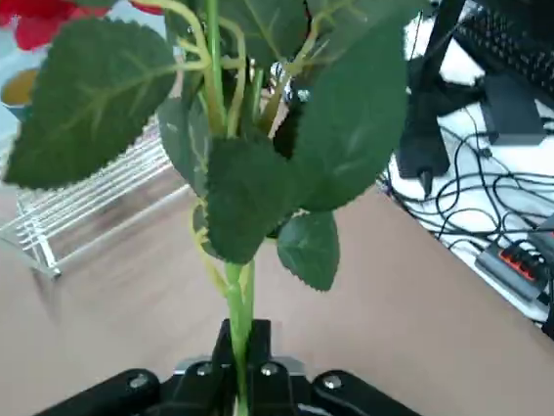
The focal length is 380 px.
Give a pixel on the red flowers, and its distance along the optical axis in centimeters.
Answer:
(237, 318), 12.8 centimeters

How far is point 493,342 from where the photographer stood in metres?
0.539

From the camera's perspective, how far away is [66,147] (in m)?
0.082

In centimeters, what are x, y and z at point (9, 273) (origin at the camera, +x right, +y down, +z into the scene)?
(-48.1, 11.8, 66.1)

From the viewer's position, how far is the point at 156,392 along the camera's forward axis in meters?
0.104

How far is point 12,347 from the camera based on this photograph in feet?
1.936

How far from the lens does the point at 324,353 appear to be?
1.803 feet

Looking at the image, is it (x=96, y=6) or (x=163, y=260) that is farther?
(x=163, y=260)

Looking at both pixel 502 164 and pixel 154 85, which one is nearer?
pixel 154 85

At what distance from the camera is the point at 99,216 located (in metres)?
0.703

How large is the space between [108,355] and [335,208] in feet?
1.934

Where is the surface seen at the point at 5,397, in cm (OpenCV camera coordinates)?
(-41.0, 28.7, 55.2)

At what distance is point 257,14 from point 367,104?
0.123 feet

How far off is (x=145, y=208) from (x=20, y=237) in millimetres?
221

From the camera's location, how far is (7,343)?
1.954 ft

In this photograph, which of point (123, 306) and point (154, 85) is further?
point (123, 306)

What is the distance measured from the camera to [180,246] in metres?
0.662

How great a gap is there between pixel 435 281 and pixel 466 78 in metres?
0.463
